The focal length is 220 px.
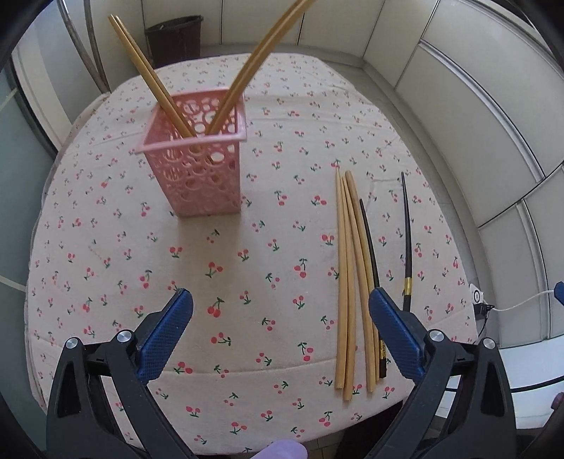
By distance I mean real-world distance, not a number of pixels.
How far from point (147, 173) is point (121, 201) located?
0.156ft

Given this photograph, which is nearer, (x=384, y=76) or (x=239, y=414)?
(x=239, y=414)

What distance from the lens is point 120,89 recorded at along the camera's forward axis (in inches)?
11.86

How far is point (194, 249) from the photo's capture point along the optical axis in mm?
194

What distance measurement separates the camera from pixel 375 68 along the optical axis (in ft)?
2.792

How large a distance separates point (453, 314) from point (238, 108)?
32.4 centimetres

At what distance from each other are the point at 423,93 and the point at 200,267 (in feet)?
3.219

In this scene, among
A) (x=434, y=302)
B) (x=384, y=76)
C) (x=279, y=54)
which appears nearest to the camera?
(x=434, y=302)

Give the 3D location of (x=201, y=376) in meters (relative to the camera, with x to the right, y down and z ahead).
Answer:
(-0.070, 0.126, 0.148)

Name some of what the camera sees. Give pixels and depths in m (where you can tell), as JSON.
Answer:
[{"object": "black chopstick", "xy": [370, 247], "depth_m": 0.217}, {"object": "gold band", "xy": [408, 286]}, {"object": "cherry-print tablecloth", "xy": [247, 254], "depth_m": 0.199}, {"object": "pink perforated holder", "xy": [203, 155], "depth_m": 0.132}]

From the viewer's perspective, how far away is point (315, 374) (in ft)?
0.530

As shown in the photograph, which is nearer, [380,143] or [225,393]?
[225,393]

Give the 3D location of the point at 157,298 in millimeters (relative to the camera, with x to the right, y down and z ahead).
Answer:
(-114, 63, 169)

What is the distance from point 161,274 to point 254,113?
0.246m

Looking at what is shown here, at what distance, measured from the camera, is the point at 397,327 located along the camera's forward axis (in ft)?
0.244

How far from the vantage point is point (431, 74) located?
529 millimetres

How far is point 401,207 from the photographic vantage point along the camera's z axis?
249 mm

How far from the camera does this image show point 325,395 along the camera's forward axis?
0.503ft
